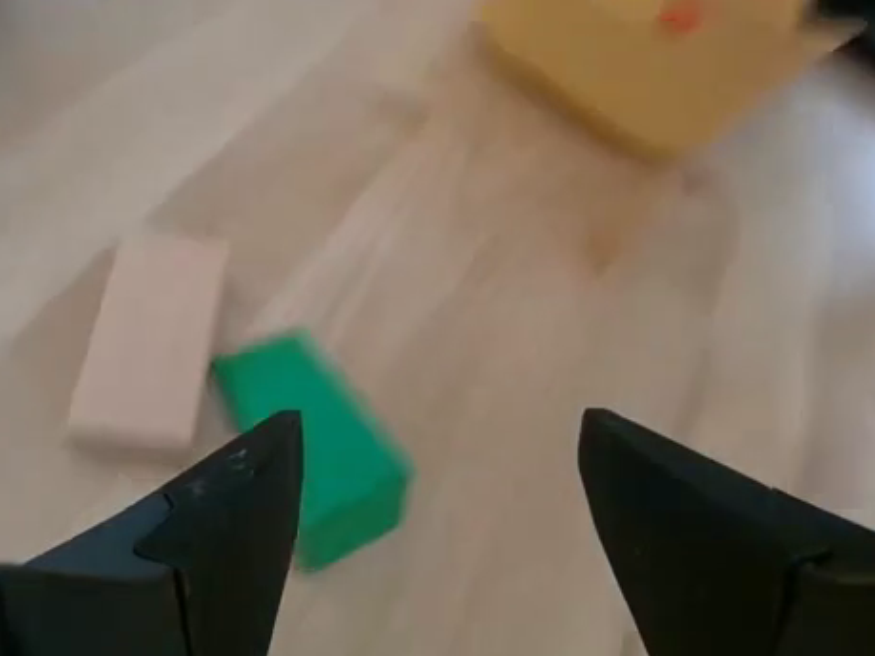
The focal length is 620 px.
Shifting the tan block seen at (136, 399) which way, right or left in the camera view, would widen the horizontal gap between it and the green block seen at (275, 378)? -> left
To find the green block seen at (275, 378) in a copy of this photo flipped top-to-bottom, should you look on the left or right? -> left
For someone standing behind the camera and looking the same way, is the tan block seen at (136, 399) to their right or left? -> left
